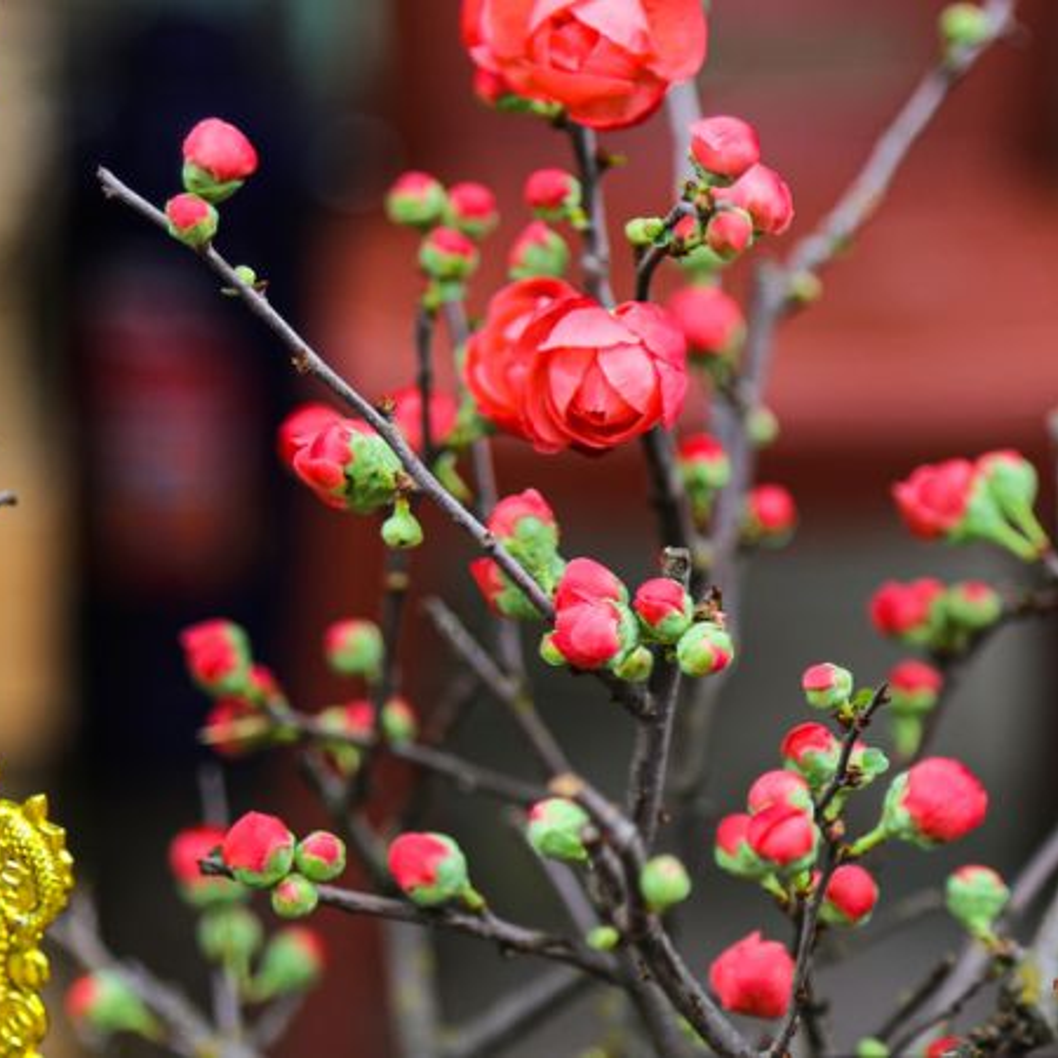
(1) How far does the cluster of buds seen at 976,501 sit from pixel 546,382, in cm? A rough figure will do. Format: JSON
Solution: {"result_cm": 18}
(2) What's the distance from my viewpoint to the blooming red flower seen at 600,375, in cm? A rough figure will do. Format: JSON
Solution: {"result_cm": 71}
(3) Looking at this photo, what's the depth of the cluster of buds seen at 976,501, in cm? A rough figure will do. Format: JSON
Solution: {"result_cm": 86}
